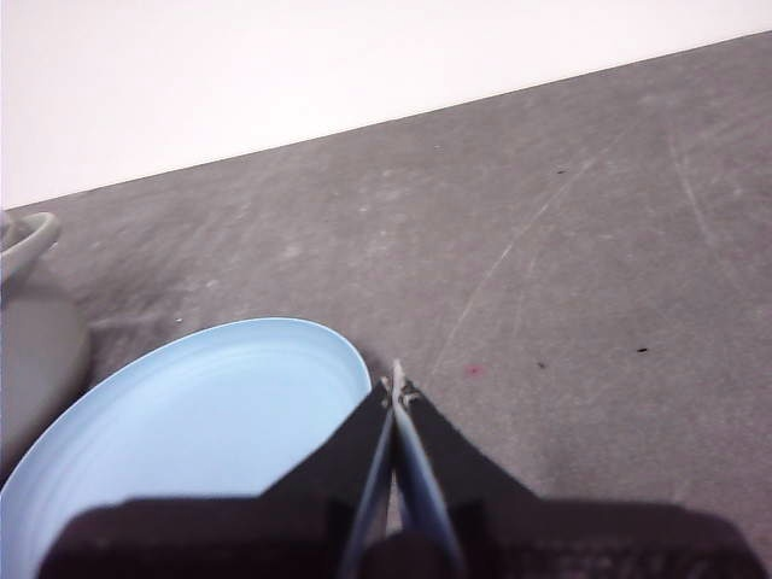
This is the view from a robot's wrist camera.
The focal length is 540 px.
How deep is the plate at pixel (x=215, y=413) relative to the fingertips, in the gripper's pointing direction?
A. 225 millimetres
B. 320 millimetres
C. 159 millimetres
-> C
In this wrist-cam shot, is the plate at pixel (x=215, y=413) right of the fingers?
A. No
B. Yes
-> A
